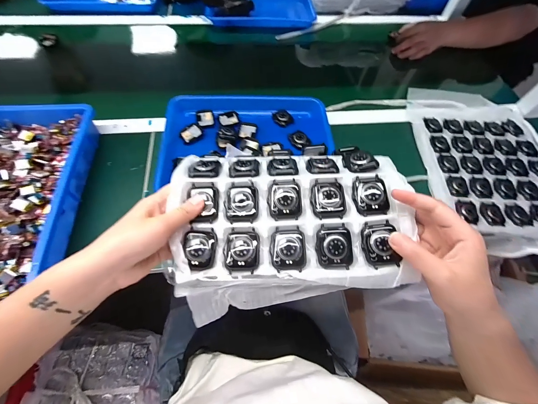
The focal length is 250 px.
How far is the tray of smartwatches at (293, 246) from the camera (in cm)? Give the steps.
Edges: (170, 240), (417, 239)
Physical span ≈ 28.8 cm
Span in the image = √((417 − 170)² + (240 − 239)²) = 247 px
Depth = focal length × physical span / span in the image = 250 × 28.8 / 247 = 29.1 cm
